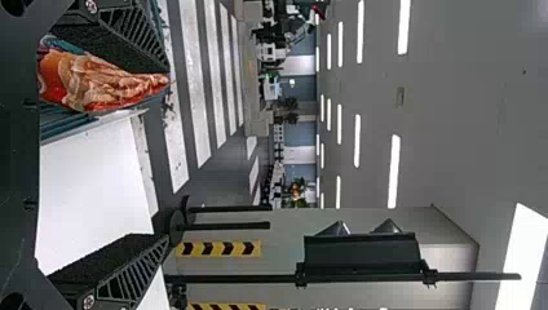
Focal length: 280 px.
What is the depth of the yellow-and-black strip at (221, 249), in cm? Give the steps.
Actual size ≈ 77.6 cm
Opposite edges: (176, 249), (260, 249)
Apparent size = 260 - 176 = 84 px
Distance from the camera = focal length · actual size / apparent size = 280 · 77.6 / 84 = 258.7 cm
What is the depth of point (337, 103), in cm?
897.8
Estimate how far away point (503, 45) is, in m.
2.074
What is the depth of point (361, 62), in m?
6.104
